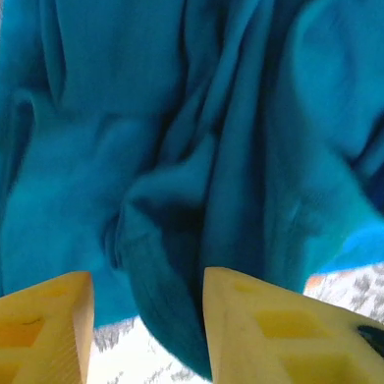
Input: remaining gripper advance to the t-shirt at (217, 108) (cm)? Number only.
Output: 5.2
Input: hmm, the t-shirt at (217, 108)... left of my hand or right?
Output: right
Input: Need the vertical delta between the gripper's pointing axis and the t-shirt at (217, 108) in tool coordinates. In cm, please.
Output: 2.8 up
